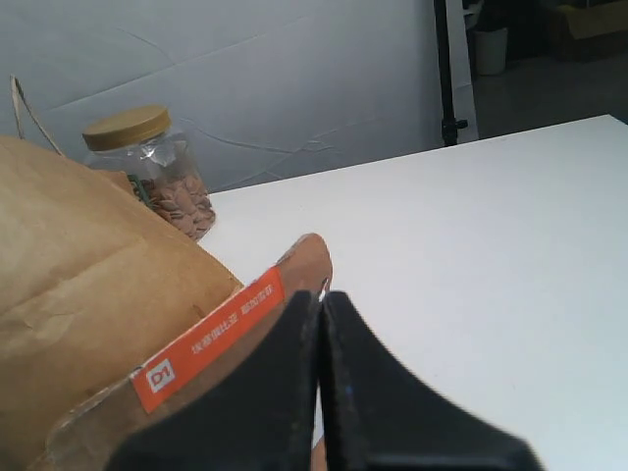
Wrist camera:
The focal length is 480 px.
3D distance between the brown paper bag at (79, 255) and the spot at (550, 106) = 292 cm
nearest to cam (the orange-red label at (211, 339)|the spot at (550, 106)) = The orange-red label at (211, 339)
the brown paper bag at (79, 255) depth (from camera) = 29 cm
the spot at (204, 75) camera depth = 91 cm
closer to camera (the spot at (340, 282) vs the spot at (212, 244)) = The spot at (340, 282)
